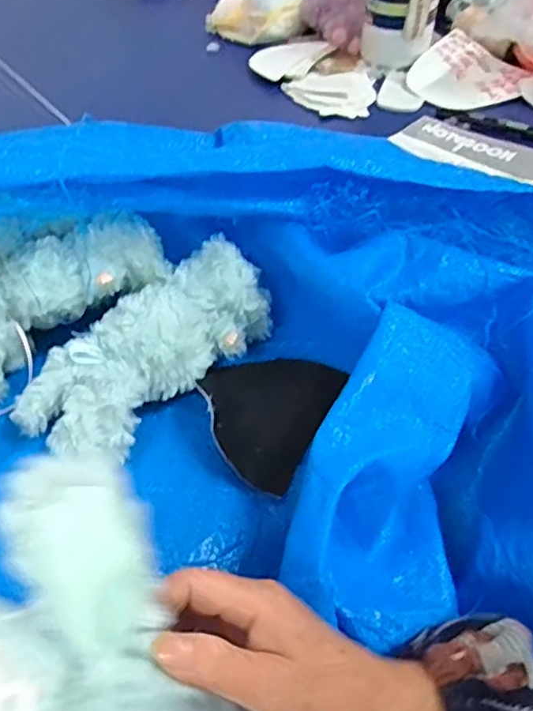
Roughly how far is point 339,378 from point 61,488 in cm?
29.1

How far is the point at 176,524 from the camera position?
1.383 ft

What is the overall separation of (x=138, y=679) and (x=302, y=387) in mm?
292

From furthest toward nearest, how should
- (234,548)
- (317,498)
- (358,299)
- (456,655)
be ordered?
(358,299) → (234,548) → (317,498) → (456,655)

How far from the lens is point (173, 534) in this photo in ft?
1.36

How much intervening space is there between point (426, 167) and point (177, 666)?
1.411 ft

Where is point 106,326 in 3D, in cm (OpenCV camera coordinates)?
(-12.5, -2.1, 48.3)

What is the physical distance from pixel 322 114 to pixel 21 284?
513 millimetres

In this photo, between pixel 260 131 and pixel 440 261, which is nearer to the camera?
pixel 440 261

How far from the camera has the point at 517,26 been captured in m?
0.82

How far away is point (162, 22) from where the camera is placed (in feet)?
3.59

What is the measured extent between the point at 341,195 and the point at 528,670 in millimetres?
348

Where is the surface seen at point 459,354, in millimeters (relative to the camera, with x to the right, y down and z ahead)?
(140, 1, 470)

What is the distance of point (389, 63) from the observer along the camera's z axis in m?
0.91

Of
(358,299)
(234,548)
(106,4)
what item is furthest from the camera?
(106,4)

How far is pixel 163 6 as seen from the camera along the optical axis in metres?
1.15

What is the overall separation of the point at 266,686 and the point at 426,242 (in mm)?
367

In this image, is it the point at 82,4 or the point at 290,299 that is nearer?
the point at 290,299

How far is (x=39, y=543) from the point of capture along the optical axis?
0.25 meters

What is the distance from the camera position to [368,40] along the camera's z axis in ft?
3.07

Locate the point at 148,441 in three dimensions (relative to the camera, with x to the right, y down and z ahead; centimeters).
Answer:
(-9.3, 6.8, 48.2)

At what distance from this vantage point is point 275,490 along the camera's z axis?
0.44 meters

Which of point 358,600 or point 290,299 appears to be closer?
point 358,600
